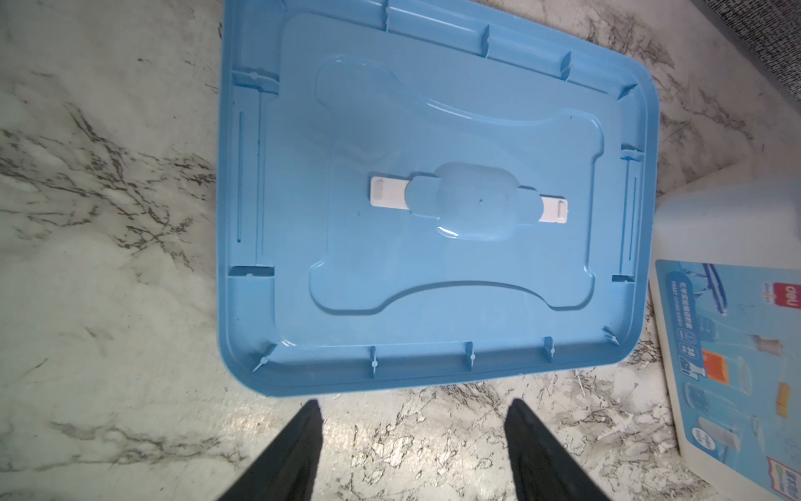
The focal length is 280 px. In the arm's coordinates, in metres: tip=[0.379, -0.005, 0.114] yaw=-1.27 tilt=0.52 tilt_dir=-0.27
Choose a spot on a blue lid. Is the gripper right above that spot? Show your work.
Blue lid: pixel (438, 176)
Going straight down, the gripper lands at: (364, 330)
Gap right in the picture: about 0.053 m
Gap up in the picture: about 0.102 m
Picture right, in the arm's axes = (cos(yaw), sin(yaw)) = (cos(-1.27), sin(-1.27)) = (0.296, -0.955)
Picture up, in the arm's axes = (-sin(yaw), cos(yaw)) = (0.955, 0.296)
Move = gap right * picture right + gap up * picture up = 0.053 * (0.296, -0.955) + 0.102 * (0.955, 0.296) = (0.113, -0.020) m
Target = tip + move = (0.379, -0.005) + (0.113, -0.020) = (0.492, -0.025) m
Distance to move = sqrt(0.113^2 + (-0.020)^2) = 0.115 m
Lined up (within 0.02 m)? 0.115 >= 0.02, so no
